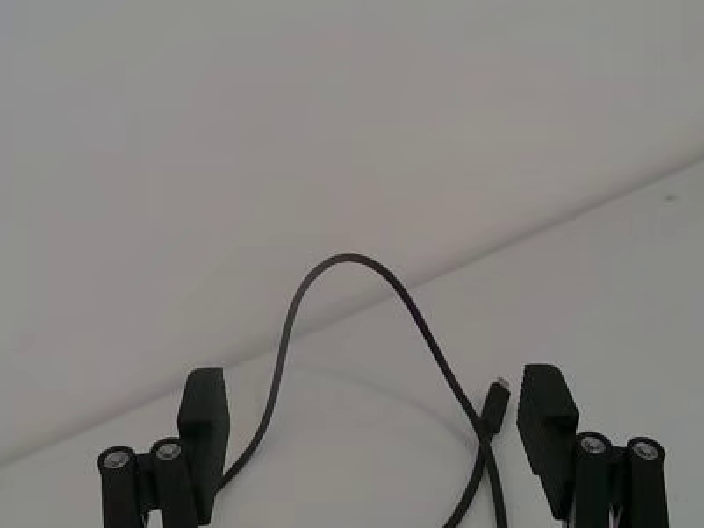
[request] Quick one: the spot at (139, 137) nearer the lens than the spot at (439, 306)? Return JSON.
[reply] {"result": true}
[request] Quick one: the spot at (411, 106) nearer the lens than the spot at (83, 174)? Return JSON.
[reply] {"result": false}
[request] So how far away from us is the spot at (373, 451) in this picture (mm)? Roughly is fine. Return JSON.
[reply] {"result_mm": 413}
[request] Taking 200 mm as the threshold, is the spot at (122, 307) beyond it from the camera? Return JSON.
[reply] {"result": true}
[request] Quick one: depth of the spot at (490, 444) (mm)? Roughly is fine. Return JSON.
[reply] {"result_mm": 398}
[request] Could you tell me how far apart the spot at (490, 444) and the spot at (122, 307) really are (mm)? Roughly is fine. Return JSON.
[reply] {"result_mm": 238}
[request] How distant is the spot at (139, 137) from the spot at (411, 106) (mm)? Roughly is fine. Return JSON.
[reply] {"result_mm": 195}
